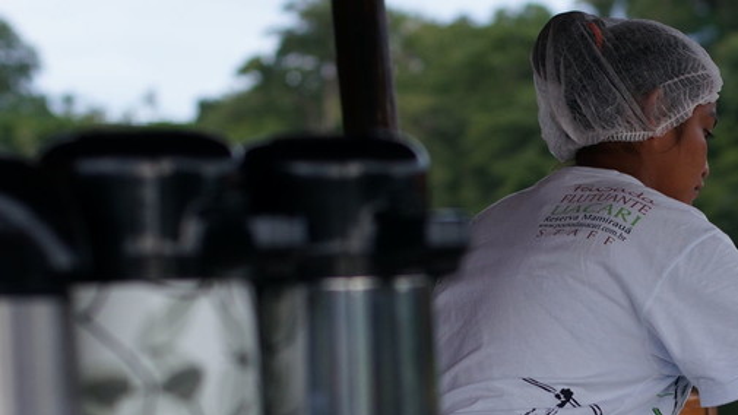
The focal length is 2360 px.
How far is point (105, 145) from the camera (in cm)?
136.3
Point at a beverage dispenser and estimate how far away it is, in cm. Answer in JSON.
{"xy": [170, 405], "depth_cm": 137.2}
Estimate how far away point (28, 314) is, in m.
1.317
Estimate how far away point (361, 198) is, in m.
1.400
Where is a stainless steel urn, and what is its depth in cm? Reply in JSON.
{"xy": [357, 396], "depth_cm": 142.9}
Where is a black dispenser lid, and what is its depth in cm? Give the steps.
Location: (342, 205)
Opposite edges: (246, 187), (447, 231)
Apparent span = √((447 - 246)² + (231 - 187)²) = 206 px
Physical span ≈ 12.3 cm
Distance from the camera = focal length · physical span / apparent span = 2360 · 12.3 / 206 = 140.9 cm
